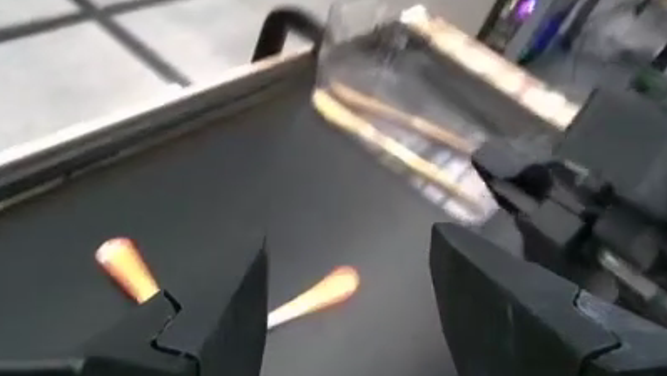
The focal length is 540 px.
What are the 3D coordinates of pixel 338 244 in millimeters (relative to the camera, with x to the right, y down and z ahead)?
(3, 47, 461)

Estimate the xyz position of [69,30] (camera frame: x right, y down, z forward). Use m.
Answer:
(-0.973, -0.578, 1.900)

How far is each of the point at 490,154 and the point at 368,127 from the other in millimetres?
309

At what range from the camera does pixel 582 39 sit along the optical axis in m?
2.621

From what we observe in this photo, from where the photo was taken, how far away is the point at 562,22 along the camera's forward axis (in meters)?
2.527

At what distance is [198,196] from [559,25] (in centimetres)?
247.7

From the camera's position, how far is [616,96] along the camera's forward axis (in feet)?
0.646

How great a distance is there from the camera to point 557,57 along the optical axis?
2.401 meters

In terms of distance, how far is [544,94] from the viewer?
755 mm

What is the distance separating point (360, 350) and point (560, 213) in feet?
0.652

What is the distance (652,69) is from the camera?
2496mm

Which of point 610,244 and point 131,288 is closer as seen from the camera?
point 610,244

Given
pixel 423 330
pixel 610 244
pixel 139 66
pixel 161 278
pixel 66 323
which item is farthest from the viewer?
pixel 139 66

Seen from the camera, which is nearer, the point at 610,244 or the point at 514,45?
the point at 610,244

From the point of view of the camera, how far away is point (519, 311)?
0.074 meters

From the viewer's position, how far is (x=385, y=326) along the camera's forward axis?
1.372 ft

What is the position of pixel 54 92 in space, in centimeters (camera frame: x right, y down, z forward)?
(-89.0, -30.3, 165.5)

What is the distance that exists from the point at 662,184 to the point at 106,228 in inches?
13.81

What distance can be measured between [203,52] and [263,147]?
169.5 cm

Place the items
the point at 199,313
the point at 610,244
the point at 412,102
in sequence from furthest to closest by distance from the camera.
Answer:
1. the point at 412,102
2. the point at 610,244
3. the point at 199,313

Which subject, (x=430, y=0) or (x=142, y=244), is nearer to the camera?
(x=142, y=244)

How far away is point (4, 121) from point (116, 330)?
5.693 ft

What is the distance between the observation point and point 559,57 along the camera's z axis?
240.7 cm
